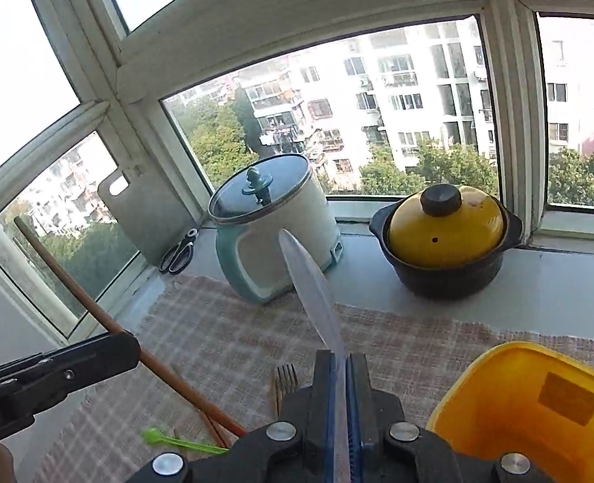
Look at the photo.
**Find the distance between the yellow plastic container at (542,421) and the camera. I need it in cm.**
Estimated at 22.8 cm.

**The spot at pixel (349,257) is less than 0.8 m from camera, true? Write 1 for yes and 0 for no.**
1

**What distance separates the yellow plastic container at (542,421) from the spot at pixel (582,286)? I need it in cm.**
They're about 22.3 cm apart.

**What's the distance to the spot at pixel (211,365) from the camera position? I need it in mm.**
Around 499 mm.

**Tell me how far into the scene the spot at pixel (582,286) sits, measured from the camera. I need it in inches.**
Looks like 13.9 in.

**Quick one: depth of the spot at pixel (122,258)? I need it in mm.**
It's about 782 mm away.

